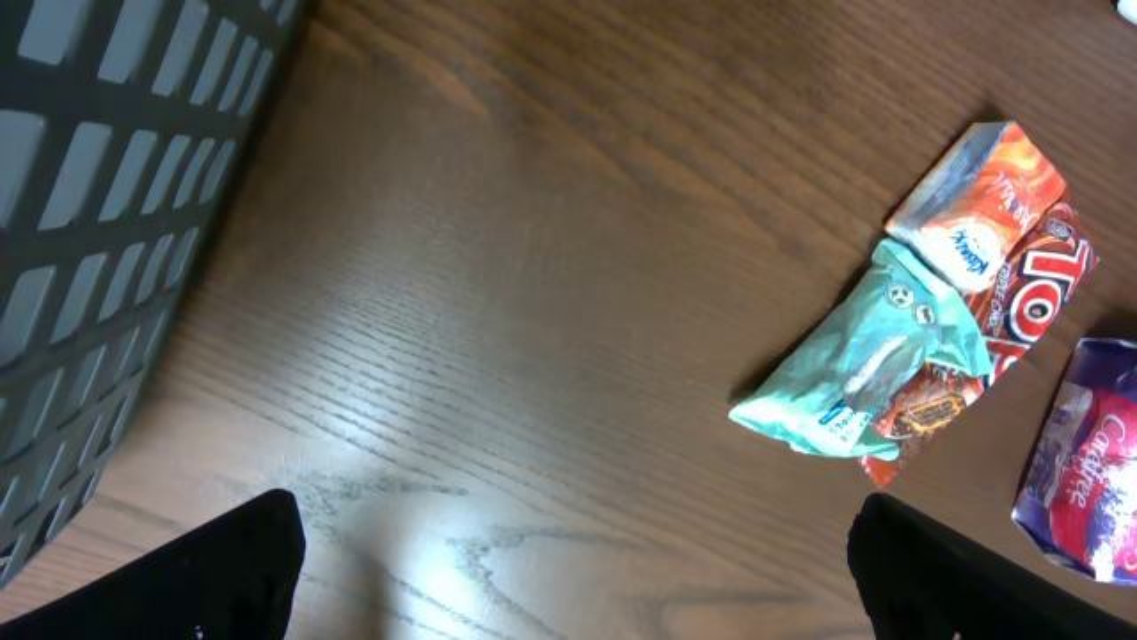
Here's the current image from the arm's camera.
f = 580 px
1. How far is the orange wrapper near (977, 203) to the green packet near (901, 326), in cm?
7.0
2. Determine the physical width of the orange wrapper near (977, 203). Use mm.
73
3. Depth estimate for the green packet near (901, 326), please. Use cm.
28.1
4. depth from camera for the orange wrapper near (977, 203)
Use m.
0.279
